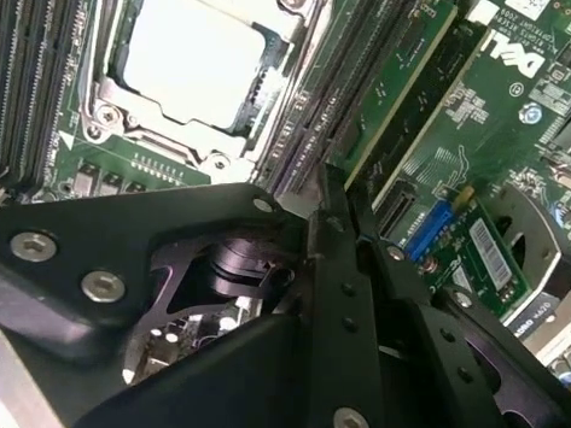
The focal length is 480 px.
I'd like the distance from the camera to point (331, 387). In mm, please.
70 mm
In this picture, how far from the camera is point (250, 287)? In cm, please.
11.5 cm
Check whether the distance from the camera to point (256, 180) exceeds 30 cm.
no
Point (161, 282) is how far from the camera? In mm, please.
99 mm
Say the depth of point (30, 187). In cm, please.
20.8 cm
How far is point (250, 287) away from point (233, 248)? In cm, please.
1.0 cm
